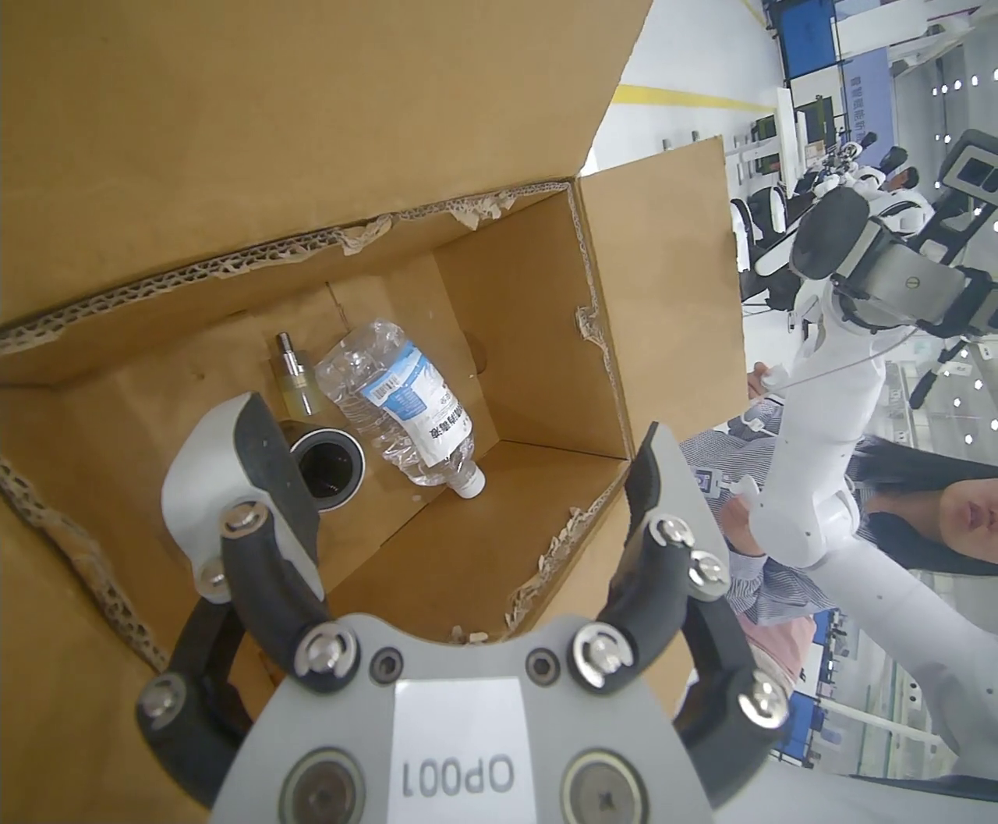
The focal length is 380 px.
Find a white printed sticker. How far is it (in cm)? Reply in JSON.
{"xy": [462, 765], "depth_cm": 5.1}
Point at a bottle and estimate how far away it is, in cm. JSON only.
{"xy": [386, 387], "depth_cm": 26.4}
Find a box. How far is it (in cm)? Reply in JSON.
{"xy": [216, 179], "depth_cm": 9.4}
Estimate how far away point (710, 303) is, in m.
0.29
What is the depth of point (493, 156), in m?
0.17
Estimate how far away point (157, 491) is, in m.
0.22
